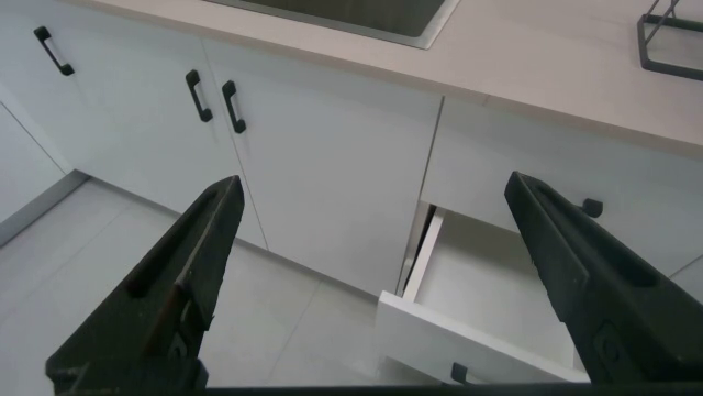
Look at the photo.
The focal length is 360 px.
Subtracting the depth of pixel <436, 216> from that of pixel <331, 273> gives 27 cm.
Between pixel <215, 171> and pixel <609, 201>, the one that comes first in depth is pixel <609, 201>.
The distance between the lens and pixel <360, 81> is 45 cm.
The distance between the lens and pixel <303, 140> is 58 cm.
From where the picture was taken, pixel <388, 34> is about 48 cm away.
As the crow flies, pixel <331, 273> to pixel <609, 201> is 60 cm.
